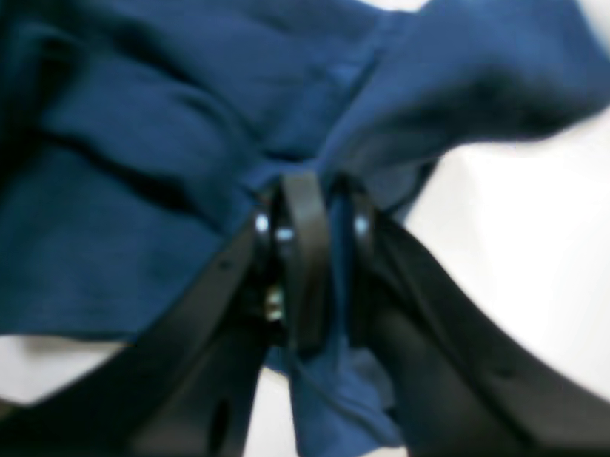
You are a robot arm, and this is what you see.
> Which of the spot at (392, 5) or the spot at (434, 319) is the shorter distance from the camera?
The spot at (434, 319)
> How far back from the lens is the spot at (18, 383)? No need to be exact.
About 17 centimetres
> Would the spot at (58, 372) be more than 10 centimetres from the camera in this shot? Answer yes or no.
Yes
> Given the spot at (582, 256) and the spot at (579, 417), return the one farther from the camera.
The spot at (582, 256)
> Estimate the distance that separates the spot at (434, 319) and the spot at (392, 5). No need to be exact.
About 16 centimetres
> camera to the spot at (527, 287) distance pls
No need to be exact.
About 21 centimetres
